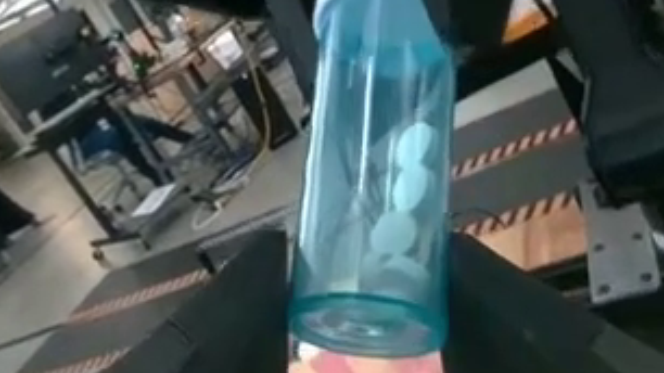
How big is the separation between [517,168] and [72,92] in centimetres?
272.0

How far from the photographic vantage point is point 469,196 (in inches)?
104.93

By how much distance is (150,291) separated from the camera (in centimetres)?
358.1

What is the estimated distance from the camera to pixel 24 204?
17.825 ft

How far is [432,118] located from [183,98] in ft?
15.569

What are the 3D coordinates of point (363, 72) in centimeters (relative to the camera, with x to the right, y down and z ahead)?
(0.5, -1.7, 10.7)

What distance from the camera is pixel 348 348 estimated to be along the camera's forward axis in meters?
0.101

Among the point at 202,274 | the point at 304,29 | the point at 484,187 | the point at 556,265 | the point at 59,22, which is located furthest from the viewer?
the point at 59,22

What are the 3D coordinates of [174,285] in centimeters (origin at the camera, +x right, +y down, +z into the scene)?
(-78.2, 48.4, 348.3)

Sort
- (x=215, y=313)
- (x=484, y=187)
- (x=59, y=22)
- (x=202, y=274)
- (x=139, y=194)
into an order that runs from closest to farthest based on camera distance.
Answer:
(x=215, y=313)
(x=484, y=187)
(x=202, y=274)
(x=59, y=22)
(x=139, y=194)

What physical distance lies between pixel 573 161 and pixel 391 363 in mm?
2072

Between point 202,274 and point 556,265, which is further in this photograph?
point 202,274

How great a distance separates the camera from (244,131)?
4.749 m

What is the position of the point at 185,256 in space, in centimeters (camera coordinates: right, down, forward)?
(-77.8, 36.8, 371.6)

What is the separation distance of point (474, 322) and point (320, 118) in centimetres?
3.9

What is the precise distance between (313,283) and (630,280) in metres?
0.498

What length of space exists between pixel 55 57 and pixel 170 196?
107.8 centimetres

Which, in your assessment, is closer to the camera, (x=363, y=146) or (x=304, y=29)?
(x=363, y=146)

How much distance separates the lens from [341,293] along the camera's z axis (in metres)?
0.091

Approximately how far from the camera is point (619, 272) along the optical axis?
549 millimetres

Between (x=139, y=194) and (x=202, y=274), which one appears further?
(x=139, y=194)

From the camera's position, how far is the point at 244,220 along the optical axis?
146.97 inches

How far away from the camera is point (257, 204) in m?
3.827
